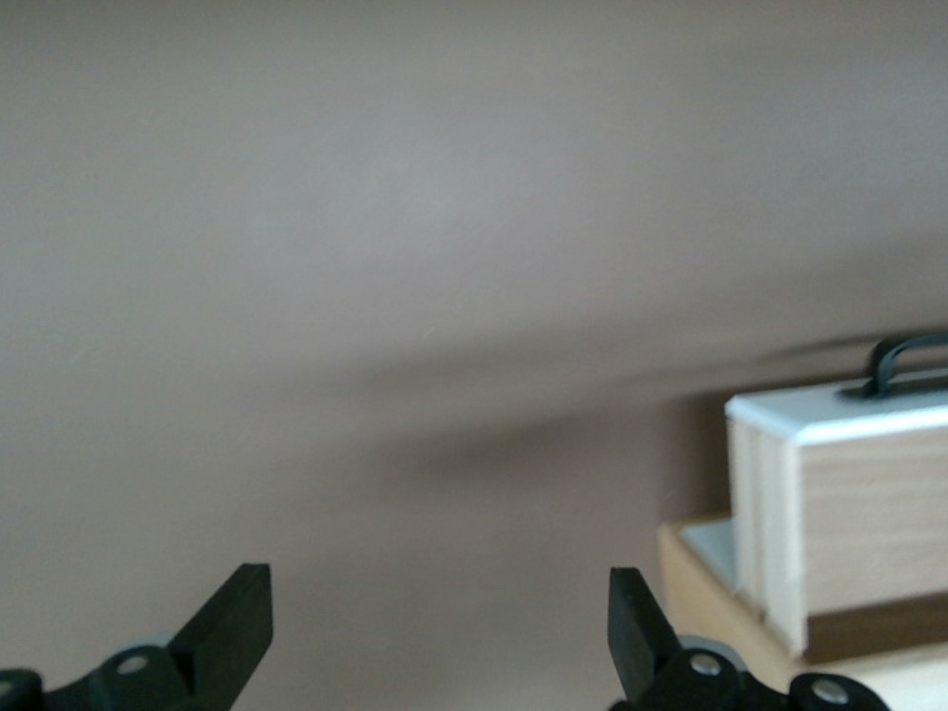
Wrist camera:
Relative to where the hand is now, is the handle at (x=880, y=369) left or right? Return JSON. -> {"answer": "right"}
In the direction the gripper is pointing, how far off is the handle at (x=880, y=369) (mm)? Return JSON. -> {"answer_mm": 215}
